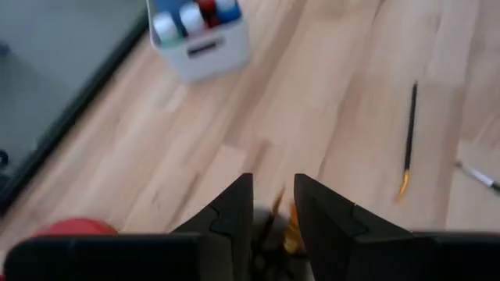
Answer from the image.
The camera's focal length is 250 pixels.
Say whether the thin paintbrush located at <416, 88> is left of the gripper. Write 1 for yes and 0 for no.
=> 0
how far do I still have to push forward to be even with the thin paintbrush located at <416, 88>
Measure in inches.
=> 9.6 inches
